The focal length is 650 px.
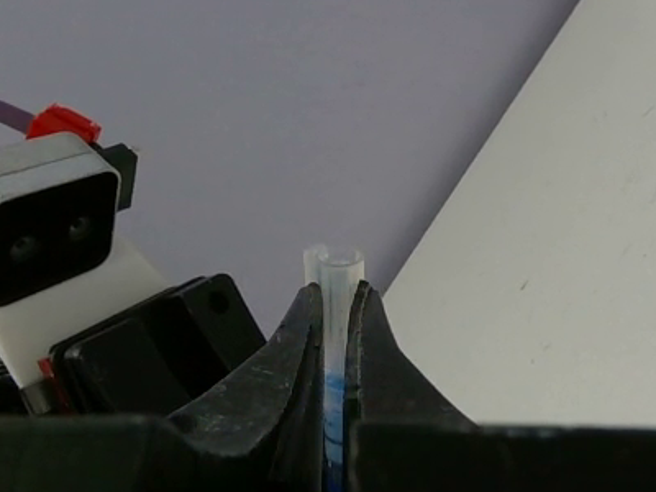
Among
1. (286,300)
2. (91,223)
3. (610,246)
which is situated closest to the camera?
(91,223)

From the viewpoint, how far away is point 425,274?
75.3 centimetres

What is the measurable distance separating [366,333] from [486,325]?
526mm

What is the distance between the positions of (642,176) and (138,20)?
0.52m

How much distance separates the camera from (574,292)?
0.54 metres

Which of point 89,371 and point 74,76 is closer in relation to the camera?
point 89,371

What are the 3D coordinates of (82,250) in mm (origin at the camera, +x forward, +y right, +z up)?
(209, -77, -1)

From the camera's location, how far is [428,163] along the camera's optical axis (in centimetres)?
81.1

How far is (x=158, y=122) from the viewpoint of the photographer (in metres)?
0.71

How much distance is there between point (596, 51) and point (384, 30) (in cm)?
24.3

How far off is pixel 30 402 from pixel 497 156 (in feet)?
2.14

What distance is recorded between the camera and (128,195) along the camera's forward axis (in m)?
0.22

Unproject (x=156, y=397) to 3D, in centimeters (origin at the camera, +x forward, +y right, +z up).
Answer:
(19.0, -4.9, -4.4)

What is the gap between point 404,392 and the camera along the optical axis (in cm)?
8.8

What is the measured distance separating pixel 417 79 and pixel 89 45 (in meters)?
0.37

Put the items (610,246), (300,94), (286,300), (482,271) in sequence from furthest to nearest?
1. (286,300)
2. (300,94)
3. (482,271)
4. (610,246)

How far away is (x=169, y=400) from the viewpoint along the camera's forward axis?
192mm

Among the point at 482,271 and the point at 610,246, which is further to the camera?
the point at 482,271

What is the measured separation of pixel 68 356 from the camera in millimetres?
186

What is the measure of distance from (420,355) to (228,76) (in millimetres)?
369

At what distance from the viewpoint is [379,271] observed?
32.42 inches

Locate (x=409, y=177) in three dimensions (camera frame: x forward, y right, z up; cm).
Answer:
(80.7, 10.3, 8.6)

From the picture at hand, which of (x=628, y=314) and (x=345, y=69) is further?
(x=345, y=69)
